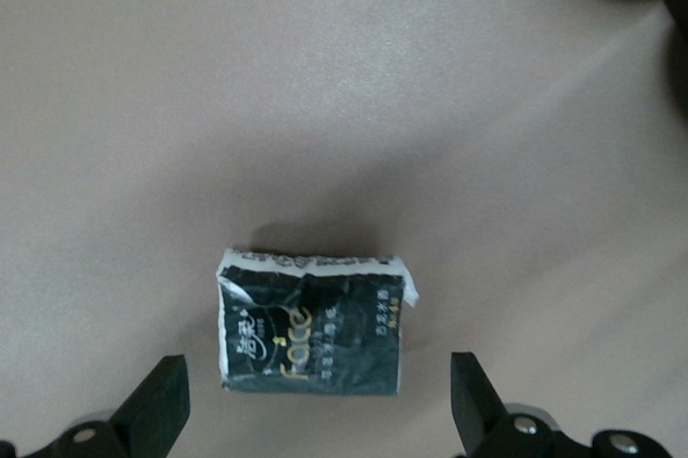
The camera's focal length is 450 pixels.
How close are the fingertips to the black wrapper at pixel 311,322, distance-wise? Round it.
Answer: 2 centimeters
